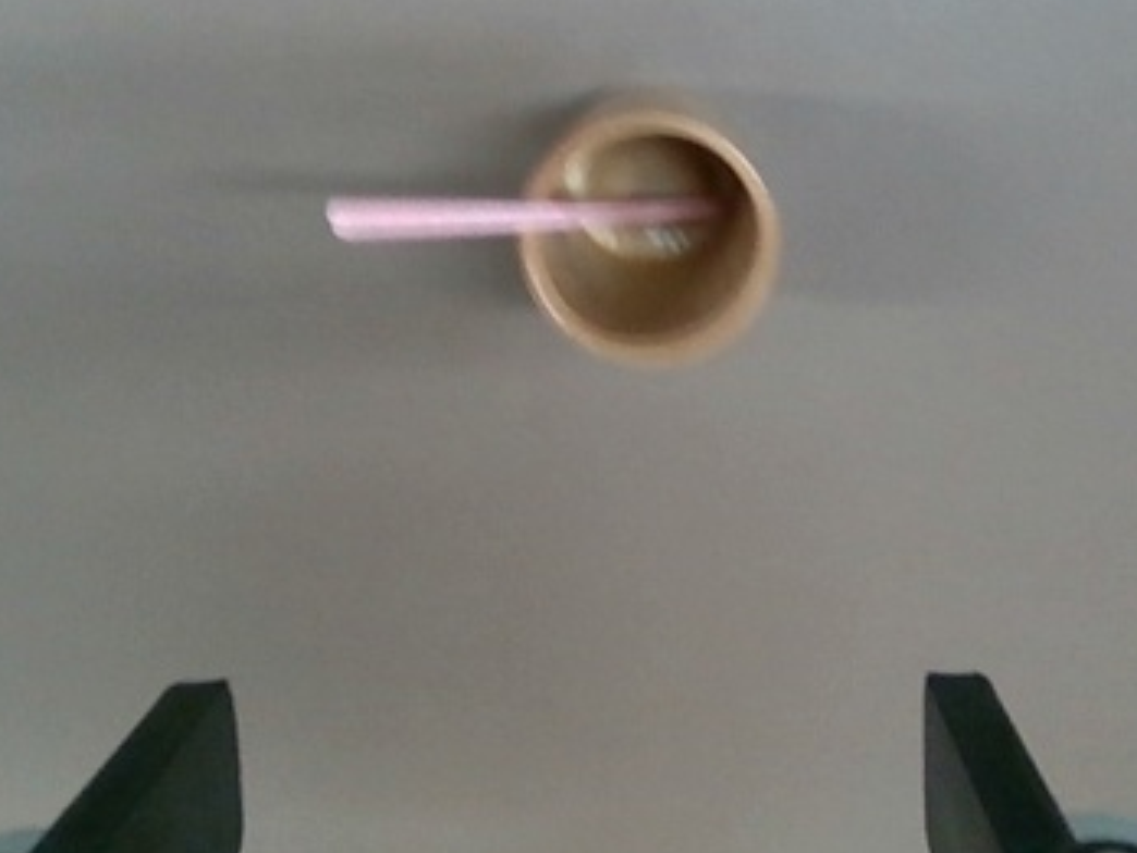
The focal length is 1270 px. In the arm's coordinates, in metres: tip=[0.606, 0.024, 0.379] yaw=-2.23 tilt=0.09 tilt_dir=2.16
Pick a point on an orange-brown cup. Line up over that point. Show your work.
Orange-brown cup: at (645, 292)
Spot straight below the gripper: (652, 230)
Offset right in the image ≈ -0.002 m
Offset up in the image ≈ -0.020 m
Image right, in the arm's axes = (cos(yaw), sin(yaw)) = (cos(-2.23), sin(-2.23)) = (-0.612, -0.790)
Image up, in the arm's axes = (-sin(yaw), cos(yaw)) = (0.790, -0.612)
Move = offset right · image right + offset up · image up = -0.002 · (-0.612, -0.790) + (-0.020) · (0.790, -0.612) = (-0.015, 0.014) m
New position = tip + move = (0.606, 0.024) + (-0.015, 0.014) = (0.591, 0.038) m
Distance to move = √((-0.015)² + 0.014²) = 0.021 m
Lined up before moving (within 0.02 m)? 0.021 ≥ 0.02, so no
